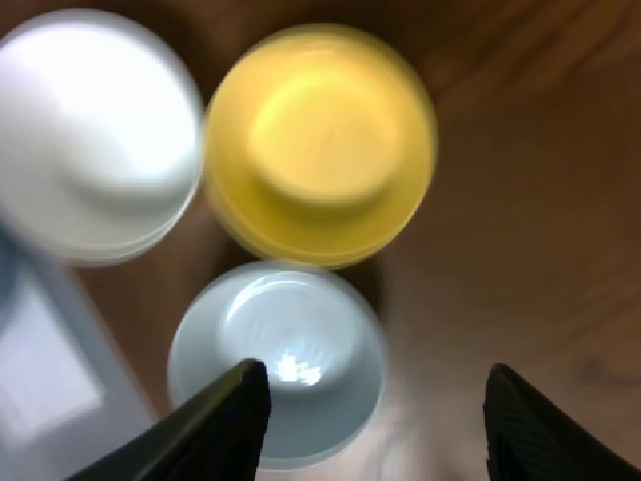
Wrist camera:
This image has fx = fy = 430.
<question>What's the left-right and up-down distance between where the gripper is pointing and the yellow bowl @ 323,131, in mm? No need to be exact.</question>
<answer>31 mm to the left / 20 mm up.</answer>
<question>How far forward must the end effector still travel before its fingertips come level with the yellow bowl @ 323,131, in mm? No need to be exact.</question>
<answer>Approximately 201 mm.</answer>
